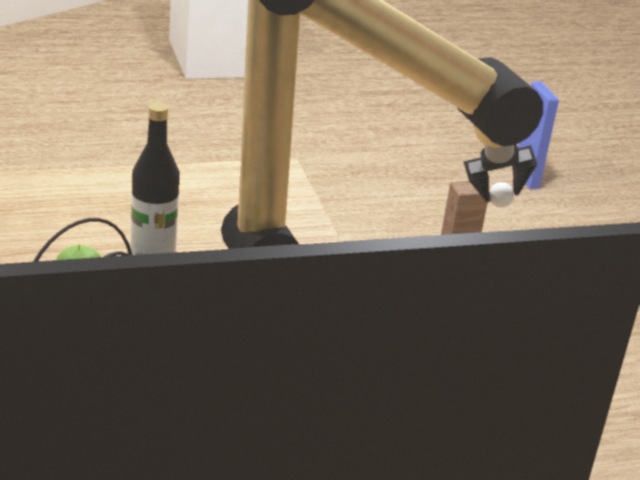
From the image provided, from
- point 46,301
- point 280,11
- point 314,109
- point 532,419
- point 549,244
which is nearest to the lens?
point 46,301

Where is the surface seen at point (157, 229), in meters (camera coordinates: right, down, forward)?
(-0.258, -0.017, 1.966)

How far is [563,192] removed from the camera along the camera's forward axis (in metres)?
4.032

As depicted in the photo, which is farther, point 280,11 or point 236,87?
point 236,87

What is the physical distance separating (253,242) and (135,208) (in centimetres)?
21.1

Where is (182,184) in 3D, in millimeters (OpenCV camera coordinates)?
(-256, -103, 2304)

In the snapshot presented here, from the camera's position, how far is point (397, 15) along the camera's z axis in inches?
69.09

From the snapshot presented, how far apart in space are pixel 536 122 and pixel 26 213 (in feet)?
2.963

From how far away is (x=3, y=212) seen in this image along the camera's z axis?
7.079 feet

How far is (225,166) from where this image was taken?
237.9 cm

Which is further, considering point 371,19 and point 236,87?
point 236,87

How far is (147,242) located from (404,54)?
0.525 meters

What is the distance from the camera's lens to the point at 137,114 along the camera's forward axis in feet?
13.769

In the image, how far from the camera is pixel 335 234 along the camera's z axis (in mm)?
2208

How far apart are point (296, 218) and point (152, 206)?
1.217 ft

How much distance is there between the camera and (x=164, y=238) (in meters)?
1.981

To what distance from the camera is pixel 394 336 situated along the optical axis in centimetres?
119.8
